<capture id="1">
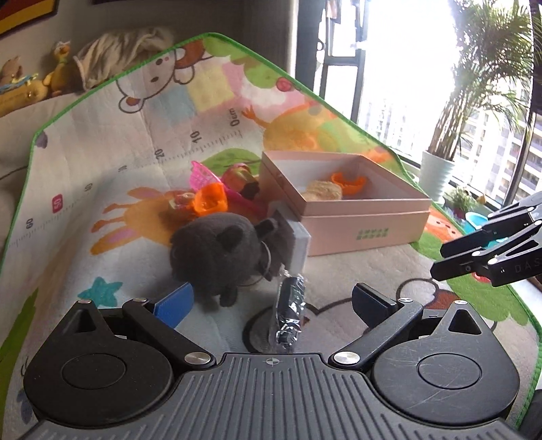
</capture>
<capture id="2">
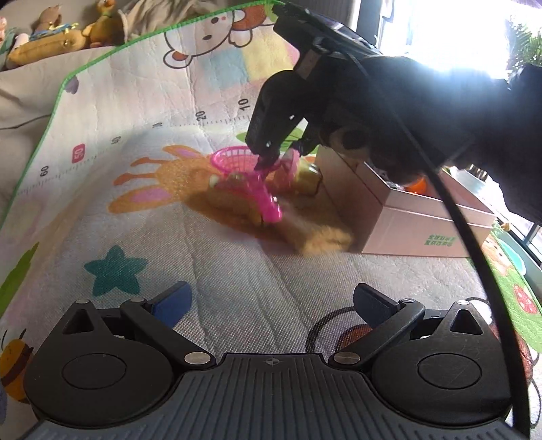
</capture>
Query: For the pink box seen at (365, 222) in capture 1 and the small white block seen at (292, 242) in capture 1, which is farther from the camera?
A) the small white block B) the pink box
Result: B
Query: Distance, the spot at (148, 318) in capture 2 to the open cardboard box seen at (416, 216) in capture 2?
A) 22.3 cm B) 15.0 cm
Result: A
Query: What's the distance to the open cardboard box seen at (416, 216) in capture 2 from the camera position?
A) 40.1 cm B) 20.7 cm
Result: B
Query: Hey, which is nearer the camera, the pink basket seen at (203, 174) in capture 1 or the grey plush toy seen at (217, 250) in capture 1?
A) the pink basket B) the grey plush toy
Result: B
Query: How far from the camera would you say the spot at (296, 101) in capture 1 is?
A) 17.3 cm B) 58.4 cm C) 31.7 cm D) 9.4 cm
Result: B
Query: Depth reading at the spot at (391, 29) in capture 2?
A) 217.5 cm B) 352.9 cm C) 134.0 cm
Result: A
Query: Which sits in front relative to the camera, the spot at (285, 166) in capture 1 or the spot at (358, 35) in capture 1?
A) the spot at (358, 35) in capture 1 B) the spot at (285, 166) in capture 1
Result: B
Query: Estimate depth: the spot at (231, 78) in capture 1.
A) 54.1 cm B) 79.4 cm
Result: A
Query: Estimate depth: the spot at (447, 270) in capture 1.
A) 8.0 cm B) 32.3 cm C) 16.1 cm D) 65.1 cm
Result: C
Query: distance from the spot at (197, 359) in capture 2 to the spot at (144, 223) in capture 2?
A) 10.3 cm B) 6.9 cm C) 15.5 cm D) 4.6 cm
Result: C
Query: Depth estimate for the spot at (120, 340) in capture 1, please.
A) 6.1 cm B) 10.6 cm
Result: A
